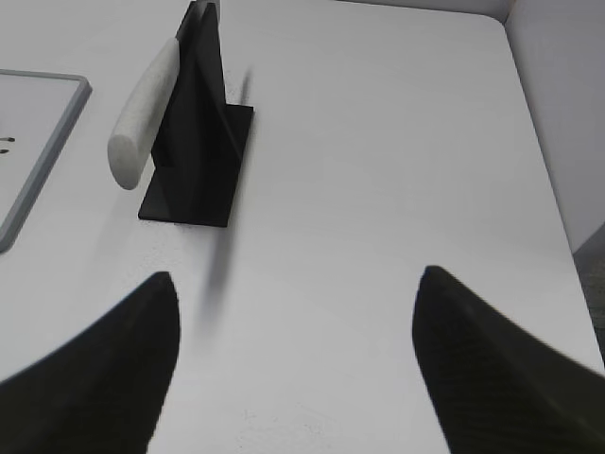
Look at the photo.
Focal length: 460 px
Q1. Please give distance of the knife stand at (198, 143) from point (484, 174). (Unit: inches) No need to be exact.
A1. 11 in

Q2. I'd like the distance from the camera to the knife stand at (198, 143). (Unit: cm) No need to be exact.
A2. 39 cm

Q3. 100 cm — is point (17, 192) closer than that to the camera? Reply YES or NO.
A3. YES

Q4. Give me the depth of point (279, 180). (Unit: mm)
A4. 443 mm

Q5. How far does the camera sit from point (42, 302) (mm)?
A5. 358 mm

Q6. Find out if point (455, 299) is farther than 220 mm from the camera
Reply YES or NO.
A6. NO

